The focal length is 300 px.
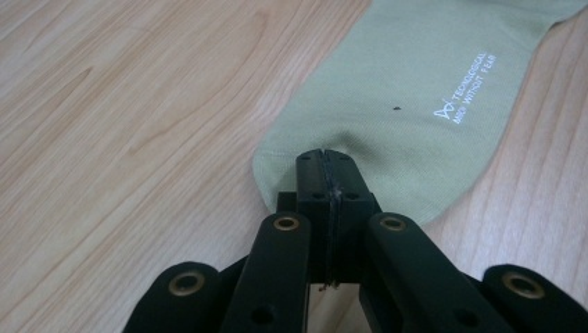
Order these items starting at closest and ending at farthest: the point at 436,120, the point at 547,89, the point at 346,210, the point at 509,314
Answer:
1. the point at 509,314
2. the point at 346,210
3. the point at 436,120
4. the point at 547,89

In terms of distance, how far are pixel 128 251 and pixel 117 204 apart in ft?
0.070

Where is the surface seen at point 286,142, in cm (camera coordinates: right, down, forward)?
(-0.3, -0.9, 10.8)

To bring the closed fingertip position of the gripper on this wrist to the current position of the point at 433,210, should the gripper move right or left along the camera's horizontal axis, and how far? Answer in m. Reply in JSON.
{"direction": "right", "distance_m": 0.033}

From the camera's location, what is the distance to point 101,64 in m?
0.159

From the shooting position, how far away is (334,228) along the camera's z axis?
77mm

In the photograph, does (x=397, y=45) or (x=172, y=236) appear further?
(x=397, y=45)

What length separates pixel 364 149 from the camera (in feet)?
0.331

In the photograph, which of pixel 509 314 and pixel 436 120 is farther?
pixel 436 120

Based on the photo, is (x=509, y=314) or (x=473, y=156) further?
(x=473, y=156)

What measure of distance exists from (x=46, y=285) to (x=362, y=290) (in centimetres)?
11.6

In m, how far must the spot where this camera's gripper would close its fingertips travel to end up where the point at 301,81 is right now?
0.053

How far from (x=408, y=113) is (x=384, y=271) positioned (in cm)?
6.2

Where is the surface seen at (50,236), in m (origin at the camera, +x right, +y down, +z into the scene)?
(-0.098, 0.028, 0.120)

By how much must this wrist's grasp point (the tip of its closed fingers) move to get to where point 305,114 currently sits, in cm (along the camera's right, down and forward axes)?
(-0.5, -2.7, 0.1)

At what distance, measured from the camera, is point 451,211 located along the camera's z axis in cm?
9.9

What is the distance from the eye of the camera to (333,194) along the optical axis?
7.8cm

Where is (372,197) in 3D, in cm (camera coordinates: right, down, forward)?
(2.0, 0.8, 7.7)

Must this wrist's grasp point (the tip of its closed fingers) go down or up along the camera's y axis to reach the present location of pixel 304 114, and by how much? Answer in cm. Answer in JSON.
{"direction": "up", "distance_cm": 2.7}

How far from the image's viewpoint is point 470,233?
0.337 feet

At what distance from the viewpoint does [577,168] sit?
0.108 meters

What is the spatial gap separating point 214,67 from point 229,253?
91 mm

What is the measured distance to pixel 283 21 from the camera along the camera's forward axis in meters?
0.157

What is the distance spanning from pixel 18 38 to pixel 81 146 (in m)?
0.102

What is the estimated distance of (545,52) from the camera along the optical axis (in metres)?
0.131

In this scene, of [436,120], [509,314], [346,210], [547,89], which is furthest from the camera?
[547,89]
